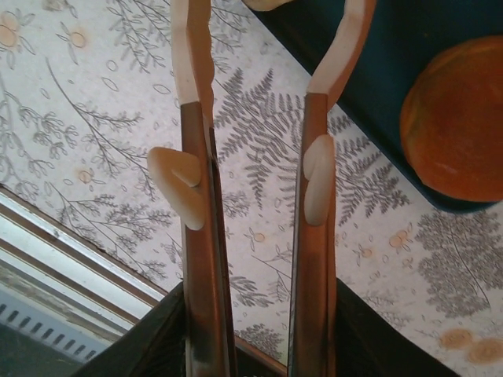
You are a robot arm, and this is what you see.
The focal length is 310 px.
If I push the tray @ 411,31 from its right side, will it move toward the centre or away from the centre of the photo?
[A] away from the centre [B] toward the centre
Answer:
B
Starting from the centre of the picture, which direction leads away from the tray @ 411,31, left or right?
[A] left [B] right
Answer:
A
